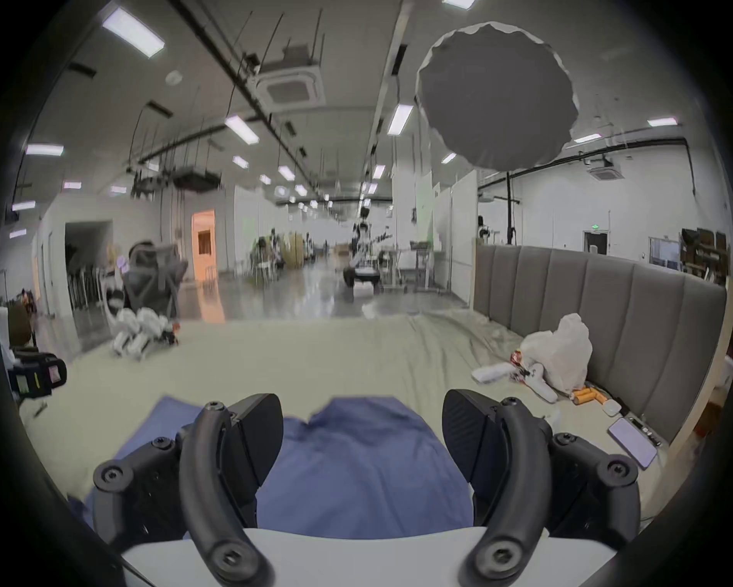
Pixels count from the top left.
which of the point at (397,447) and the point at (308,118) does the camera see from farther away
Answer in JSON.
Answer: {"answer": "point at (308,118)"}
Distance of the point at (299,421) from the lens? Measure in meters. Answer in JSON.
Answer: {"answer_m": 0.37}
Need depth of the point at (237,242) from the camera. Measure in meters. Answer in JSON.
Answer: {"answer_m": 5.85}
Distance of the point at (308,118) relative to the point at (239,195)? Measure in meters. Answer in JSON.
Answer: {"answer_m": 3.17}
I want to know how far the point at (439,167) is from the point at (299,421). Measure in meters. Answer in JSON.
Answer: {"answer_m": 7.50}
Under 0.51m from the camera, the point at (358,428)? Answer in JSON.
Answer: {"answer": true}
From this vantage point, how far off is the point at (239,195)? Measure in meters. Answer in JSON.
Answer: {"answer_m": 5.70}
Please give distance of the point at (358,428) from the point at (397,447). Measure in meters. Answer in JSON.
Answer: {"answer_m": 0.08}
